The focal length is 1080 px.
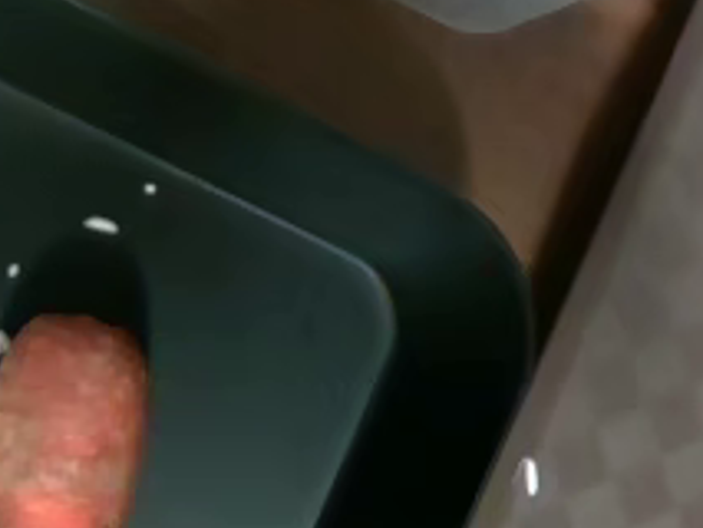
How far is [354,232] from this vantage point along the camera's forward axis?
207 millimetres

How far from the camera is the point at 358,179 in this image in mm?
190

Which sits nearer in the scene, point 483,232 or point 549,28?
point 483,232

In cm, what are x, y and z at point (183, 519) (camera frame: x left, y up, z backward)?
(3.2, -4.9, -20.2)

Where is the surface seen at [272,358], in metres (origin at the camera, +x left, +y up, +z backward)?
(0.016, -0.018, -0.209)

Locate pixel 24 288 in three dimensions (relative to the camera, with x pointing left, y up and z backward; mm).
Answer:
(60, -5, -194)

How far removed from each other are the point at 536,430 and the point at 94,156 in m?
0.11

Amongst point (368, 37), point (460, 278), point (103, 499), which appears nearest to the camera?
point (103, 499)

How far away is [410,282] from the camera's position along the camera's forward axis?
211mm

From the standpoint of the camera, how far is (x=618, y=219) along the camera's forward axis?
0.24 meters

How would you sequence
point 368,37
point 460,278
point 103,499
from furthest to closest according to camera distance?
point 368,37 > point 460,278 > point 103,499

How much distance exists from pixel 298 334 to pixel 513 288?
0.05m

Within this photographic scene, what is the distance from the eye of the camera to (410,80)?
0.733ft

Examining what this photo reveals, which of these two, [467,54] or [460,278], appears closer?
[460,278]

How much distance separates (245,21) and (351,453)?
88mm

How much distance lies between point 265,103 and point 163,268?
1.64 inches

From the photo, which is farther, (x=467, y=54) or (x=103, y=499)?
(x=467, y=54)

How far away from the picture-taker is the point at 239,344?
8.14 inches

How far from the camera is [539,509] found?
0.23 metres

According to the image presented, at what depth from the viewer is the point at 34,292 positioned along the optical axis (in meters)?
0.19

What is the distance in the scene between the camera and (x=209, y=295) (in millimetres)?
205

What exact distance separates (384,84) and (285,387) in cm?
6.5

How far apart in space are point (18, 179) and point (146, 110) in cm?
2.7
